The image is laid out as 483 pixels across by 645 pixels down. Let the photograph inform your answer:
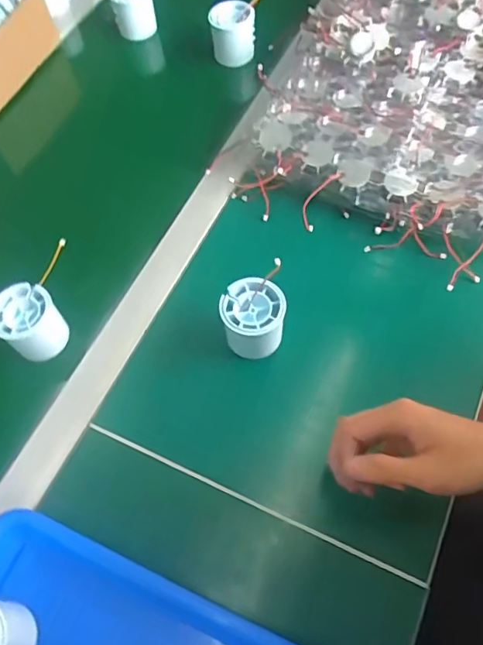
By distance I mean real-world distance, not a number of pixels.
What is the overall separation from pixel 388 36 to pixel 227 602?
0.587m

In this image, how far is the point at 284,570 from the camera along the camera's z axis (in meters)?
0.385

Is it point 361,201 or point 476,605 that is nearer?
point 476,605

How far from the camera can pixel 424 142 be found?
0.520m

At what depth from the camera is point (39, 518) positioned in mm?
382

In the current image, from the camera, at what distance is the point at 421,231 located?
1.618 feet

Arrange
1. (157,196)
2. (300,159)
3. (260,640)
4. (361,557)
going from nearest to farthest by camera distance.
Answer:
1. (260,640)
2. (361,557)
3. (300,159)
4. (157,196)

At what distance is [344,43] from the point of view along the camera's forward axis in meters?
0.576

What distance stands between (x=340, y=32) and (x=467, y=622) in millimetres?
582

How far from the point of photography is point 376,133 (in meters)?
0.532

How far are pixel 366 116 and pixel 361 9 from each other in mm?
181

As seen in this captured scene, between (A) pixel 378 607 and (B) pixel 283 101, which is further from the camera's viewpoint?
(B) pixel 283 101

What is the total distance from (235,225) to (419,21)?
1.058ft

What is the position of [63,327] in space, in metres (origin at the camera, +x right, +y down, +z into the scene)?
(-0.165, 0.005, 0.476)

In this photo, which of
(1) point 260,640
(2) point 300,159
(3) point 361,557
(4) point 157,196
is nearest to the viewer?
(1) point 260,640

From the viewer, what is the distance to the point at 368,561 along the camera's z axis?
0.381 m

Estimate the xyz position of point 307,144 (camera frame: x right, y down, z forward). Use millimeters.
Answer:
(68, -182, 537)

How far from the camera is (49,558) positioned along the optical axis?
1.232 ft

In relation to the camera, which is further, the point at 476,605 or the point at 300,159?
the point at 300,159

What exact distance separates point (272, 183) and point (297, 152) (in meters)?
0.039

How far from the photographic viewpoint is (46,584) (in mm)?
373

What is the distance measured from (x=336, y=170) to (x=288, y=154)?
0.052m

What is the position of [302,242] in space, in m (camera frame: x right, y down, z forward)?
(0.062, -0.081, 0.530)
